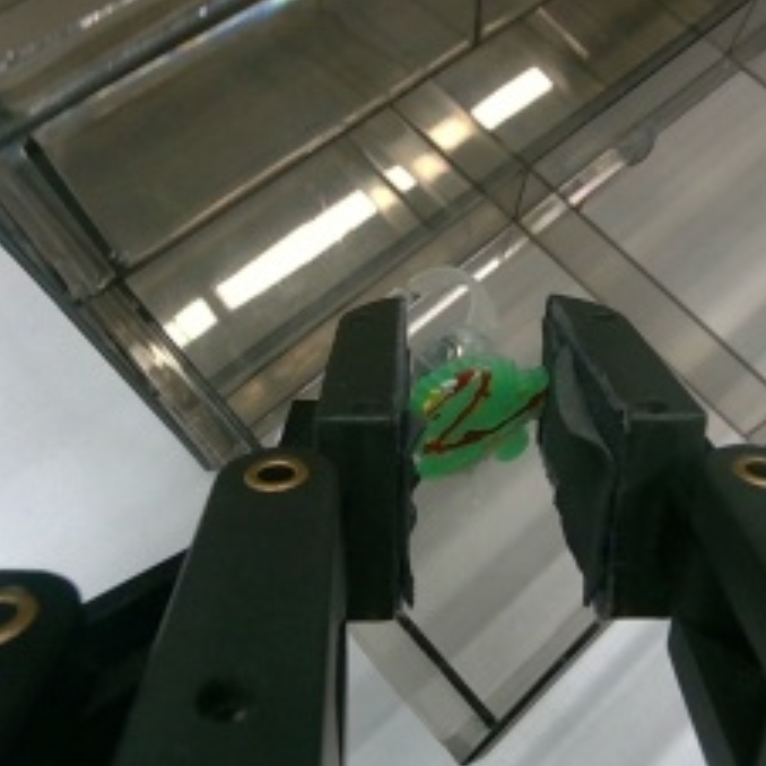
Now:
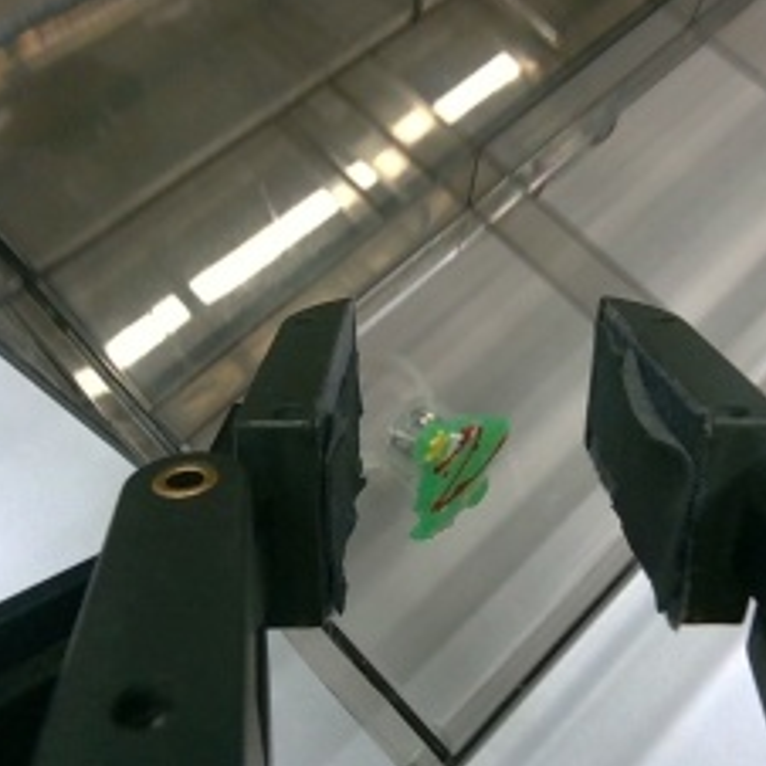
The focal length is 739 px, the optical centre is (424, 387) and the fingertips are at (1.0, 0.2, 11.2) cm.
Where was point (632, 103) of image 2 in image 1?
[669, 125]
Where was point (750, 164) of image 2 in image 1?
out of view
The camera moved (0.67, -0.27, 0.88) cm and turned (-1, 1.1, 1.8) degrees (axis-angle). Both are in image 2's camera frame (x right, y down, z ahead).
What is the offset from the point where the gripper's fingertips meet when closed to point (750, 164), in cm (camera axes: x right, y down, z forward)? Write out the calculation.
In image 1: out of view, so can't triangulate
Depth ~ 19.6 cm
Right of the camera = (x - centre x) * depth / focal length = (750 - 424) * 19.6 / 739 = 8.6 cm
Down from the camera = (y - centre y) * depth / focal length = (164 - 387) * 19.6 / 739 = -5.9 cm
Offset = (right, down, depth) - fingertips = (8.6, -5.9, 19.6) - (1.0, 0.2, 11.2) = (7.6, -6.1, 8.4) cm
Would closing now pinch that exact spot? no
